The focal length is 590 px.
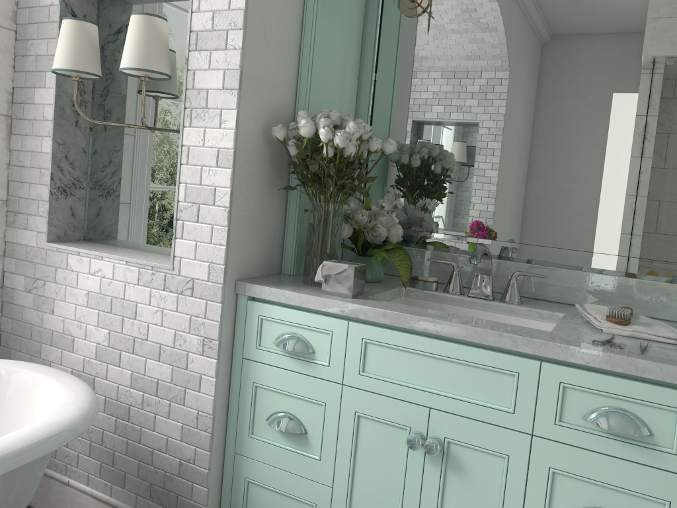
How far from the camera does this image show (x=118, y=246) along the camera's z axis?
252 cm

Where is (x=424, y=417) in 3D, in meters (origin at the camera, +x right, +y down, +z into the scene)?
(0.26, 0.57, 1.78)

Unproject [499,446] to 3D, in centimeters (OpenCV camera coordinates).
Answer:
(46, 62, 168)

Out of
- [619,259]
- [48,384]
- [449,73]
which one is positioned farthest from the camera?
[449,73]

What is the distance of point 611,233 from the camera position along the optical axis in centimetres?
219

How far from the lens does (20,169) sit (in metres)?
2.52

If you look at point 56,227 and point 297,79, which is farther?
point 56,227

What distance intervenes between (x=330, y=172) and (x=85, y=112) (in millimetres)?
1216

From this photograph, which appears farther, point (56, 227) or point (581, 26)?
point (56, 227)

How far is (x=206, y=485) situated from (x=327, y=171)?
1193 millimetres

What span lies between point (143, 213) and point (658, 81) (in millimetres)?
2047

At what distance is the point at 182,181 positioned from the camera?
6.90ft

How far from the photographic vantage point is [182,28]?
232 cm

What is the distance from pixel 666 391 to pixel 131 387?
1.81 meters

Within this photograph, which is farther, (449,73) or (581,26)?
(449,73)

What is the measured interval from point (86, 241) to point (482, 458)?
187cm

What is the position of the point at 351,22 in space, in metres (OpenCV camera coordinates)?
(0.06, -0.89, 2.52)

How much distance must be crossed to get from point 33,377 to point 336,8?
5.91ft

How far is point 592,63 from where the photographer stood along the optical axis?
7.24 ft

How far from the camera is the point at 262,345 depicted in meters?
2.06

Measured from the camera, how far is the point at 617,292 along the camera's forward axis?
2.17 meters

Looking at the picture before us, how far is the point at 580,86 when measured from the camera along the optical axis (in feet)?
7.30

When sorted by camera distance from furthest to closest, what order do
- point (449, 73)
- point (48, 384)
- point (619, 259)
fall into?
1. point (449, 73)
2. point (619, 259)
3. point (48, 384)
